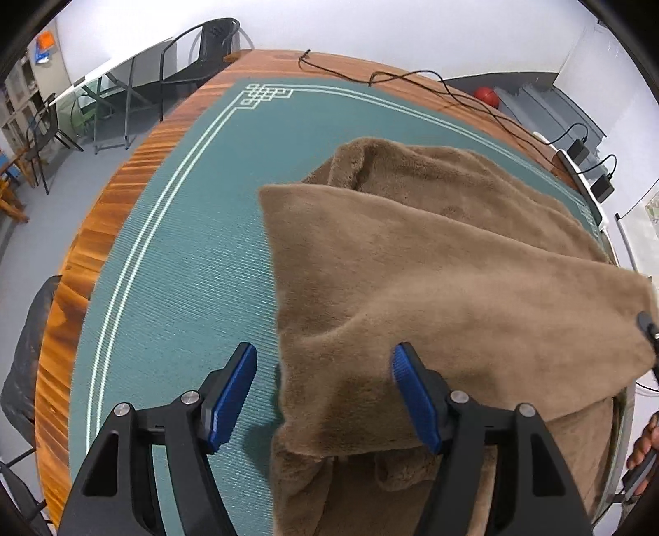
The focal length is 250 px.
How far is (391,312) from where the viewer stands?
0.408 feet

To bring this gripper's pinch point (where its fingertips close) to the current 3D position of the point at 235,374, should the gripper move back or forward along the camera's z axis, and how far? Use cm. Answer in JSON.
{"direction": "back", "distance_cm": 4.3}

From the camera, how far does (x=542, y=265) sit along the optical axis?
6.07 inches

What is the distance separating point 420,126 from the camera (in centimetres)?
27.4

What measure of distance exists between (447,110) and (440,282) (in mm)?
384

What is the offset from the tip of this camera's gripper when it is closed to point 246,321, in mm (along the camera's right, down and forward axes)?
(-49, -10, 22)

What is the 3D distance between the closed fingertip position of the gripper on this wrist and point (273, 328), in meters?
0.04

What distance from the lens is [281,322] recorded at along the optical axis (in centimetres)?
13.0

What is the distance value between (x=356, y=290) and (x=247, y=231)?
3.76 inches

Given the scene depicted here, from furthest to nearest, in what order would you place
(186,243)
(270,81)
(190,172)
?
(270,81) > (190,172) > (186,243)

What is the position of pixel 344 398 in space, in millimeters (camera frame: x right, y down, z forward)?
(9, 54, 109)

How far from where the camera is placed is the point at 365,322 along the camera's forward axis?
12.2 cm

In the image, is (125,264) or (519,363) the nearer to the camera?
(519,363)

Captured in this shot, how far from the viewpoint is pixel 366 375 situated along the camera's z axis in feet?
0.36

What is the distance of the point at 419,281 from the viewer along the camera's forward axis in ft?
0.45

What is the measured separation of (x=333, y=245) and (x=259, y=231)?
0.07 metres

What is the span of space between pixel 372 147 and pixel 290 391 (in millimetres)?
191

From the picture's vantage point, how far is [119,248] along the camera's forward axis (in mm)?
161

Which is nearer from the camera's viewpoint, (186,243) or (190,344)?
(190,344)

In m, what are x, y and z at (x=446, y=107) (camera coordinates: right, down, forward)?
(0.217, -0.310, 0.334)

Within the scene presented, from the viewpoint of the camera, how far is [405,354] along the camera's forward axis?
0.10 metres

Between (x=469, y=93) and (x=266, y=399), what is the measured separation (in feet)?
6.96

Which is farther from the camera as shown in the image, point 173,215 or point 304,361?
point 173,215

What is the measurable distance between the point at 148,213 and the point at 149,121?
2.10 metres

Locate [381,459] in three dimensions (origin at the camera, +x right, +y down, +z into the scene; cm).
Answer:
(3.2, 9.9, 11.4)

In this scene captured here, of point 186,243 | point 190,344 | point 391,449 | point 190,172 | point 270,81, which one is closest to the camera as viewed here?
point 391,449

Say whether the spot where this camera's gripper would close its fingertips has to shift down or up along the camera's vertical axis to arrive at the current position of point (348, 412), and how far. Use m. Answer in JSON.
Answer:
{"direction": "down", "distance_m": 0.027}
